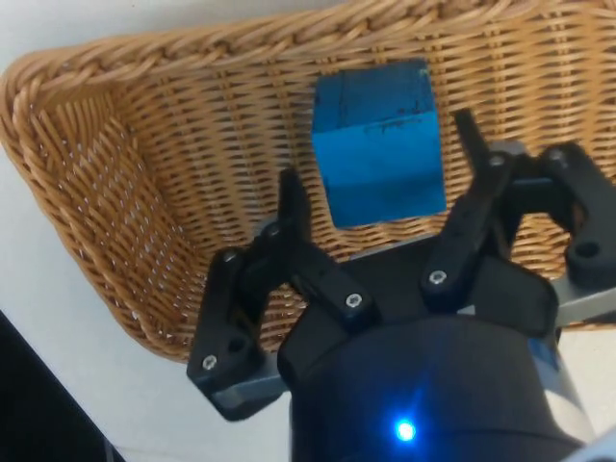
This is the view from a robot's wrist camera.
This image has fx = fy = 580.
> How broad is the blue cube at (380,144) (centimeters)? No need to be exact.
5
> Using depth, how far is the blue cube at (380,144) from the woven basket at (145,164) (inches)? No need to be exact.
5
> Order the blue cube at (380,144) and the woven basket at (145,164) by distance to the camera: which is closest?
blue cube
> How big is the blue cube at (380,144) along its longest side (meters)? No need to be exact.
0.07
